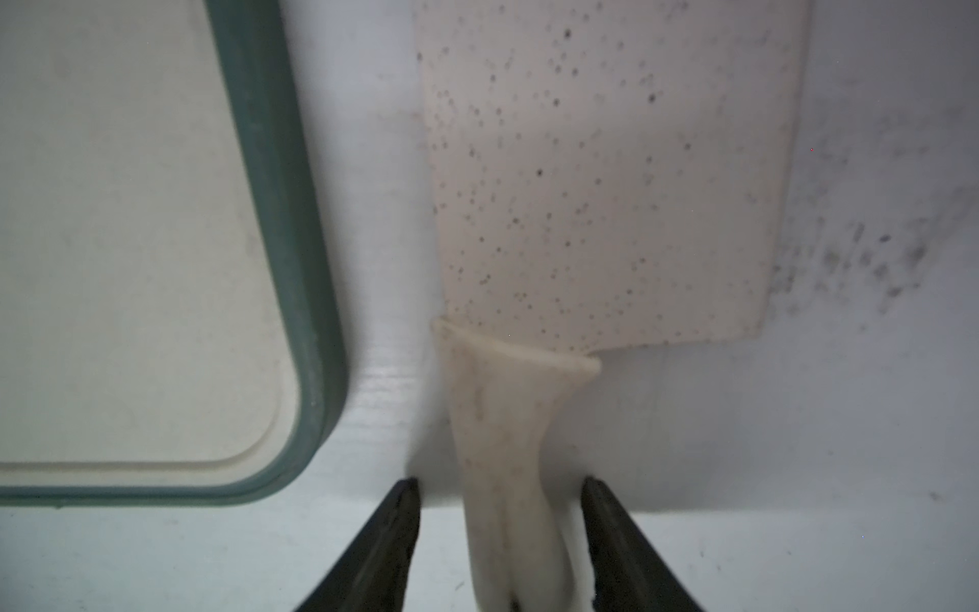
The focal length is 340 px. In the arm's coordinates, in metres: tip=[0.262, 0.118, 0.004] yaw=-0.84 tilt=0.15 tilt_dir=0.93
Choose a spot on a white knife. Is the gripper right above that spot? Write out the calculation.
White knife: at (502, 459)
Spot straight below the gripper: (490, 501)
Offset right in the image ≈ 0.003 m
Offset up in the image ≈ 0.023 m
Image right, in the arm's axes = (cos(yaw), sin(yaw)) = (cos(-0.84), sin(-0.84)) = (0.667, -0.745)
Image up, in the arm's axes = (-sin(yaw), cos(yaw)) = (0.745, 0.667)
Move = offset right × image right + offset up × image up = 0.003 × (0.667, -0.745) + 0.023 × (0.745, 0.667) = (0.019, 0.013) m
New position = tip + move = (0.262, 0.118) + (0.019, 0.013) = (0.281, 0.131) m
Distance to move = √(0.019² + 0.013²) = 0.023 m
Lined up (within 0.02 m)? 0.023 ≥ 0.02, so no
